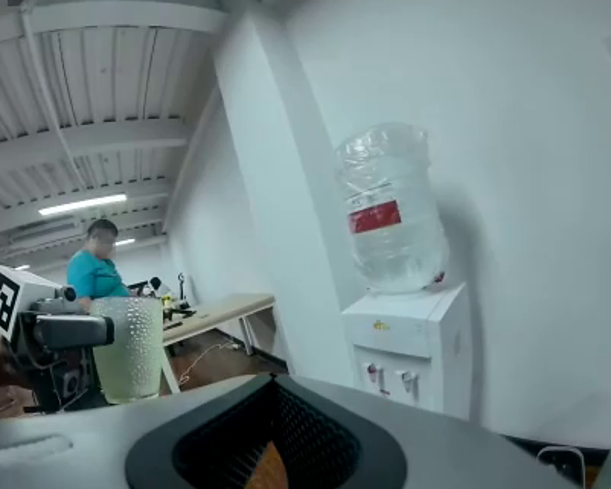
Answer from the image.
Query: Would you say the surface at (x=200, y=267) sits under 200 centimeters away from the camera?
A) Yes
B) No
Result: B
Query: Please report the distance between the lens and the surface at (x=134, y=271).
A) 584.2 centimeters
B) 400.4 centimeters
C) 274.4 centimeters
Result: B
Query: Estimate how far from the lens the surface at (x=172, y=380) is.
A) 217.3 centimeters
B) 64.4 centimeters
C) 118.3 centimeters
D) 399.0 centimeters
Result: C
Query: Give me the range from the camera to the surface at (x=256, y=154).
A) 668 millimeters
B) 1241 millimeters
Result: B
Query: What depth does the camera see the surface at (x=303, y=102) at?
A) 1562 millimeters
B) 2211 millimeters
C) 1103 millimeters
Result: C
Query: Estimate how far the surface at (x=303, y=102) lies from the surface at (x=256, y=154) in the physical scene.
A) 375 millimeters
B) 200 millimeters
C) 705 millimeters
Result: A
